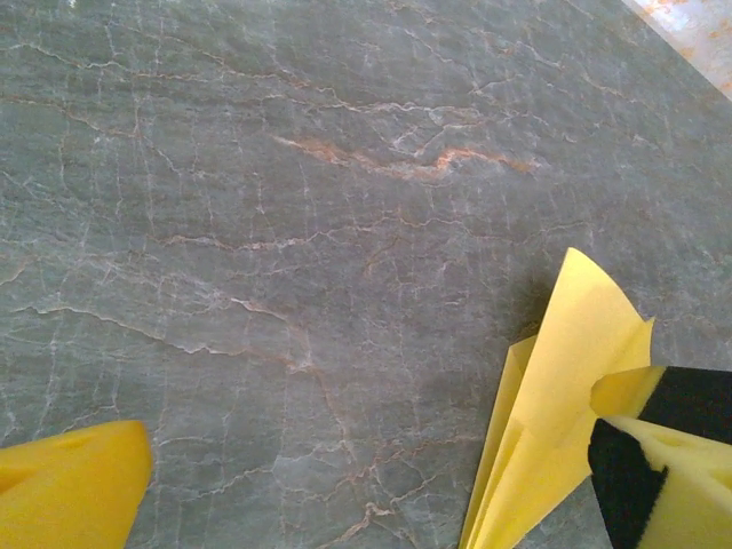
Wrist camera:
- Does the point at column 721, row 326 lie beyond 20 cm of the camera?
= Yep.
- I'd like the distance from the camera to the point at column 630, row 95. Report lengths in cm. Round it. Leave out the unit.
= 38
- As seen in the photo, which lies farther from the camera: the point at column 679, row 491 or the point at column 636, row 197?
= point at column 636, row 197
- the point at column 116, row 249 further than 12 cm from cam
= Yep.
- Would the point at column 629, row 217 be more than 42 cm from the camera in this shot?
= Nope.
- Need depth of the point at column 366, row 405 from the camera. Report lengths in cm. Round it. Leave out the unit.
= 20
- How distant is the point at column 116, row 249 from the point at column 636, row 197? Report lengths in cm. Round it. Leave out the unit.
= 36
